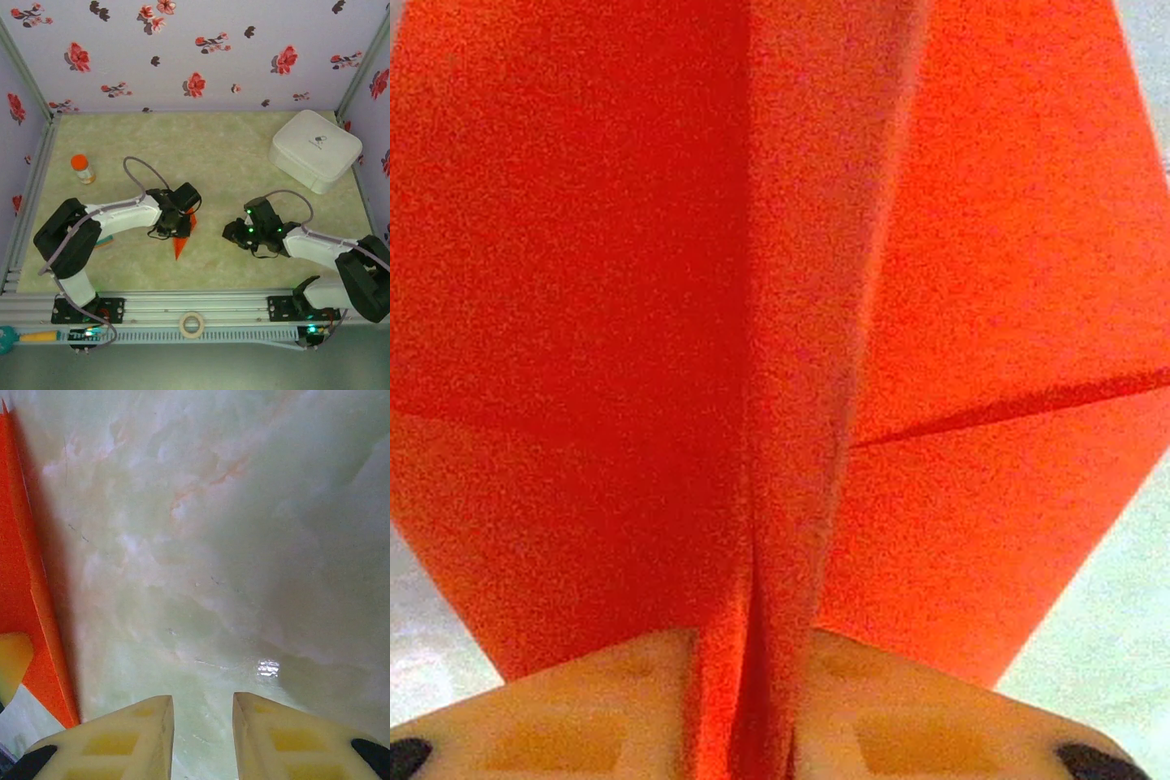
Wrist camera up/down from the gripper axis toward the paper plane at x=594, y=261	up
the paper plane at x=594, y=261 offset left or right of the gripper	left 1.7 centimeters
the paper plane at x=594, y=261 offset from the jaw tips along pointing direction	1.4 centimeters
